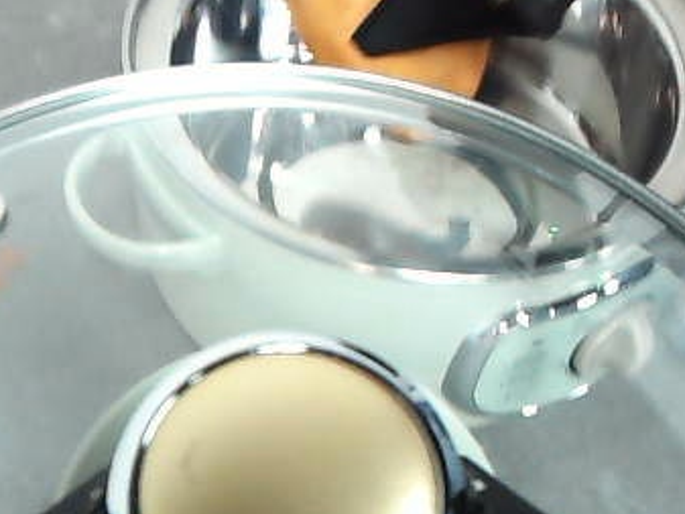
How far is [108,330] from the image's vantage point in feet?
1.449

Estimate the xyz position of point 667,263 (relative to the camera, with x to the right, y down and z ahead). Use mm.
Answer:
(67, 1, 196)

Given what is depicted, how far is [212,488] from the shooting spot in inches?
4.16

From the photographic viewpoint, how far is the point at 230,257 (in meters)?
0.328

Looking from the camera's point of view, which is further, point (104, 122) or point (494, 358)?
point (494, 358)

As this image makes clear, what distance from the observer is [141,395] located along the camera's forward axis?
0.123m

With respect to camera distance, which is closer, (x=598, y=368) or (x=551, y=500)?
(x=598, y=368)

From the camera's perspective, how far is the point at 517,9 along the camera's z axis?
1.118 ft

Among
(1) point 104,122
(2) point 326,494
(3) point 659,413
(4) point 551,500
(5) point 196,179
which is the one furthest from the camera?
(3) point 659,413

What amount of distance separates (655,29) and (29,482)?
33.2 centimetres

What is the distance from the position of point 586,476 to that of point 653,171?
14.1cm

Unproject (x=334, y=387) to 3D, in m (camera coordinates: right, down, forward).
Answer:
(-0.001, 0.016, 0.112)

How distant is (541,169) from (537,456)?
238 millimetres

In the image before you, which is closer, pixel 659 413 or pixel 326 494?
pixel 326 494

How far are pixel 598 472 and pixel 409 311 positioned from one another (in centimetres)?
15.2

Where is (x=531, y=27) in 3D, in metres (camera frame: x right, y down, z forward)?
(0.069, -0.084, 0.350)

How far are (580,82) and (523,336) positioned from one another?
0.586 ft

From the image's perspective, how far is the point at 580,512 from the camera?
403 millimetres

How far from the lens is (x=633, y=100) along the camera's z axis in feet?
1.379

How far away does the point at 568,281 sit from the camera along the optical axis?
313 mm

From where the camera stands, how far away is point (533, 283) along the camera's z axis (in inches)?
12.15

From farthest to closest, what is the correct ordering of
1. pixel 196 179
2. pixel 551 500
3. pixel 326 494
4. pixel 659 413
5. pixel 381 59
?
pixel 659 413 > pixel 551 500 > pixel 381 59 > pixel 196 179 > pixel 326 494
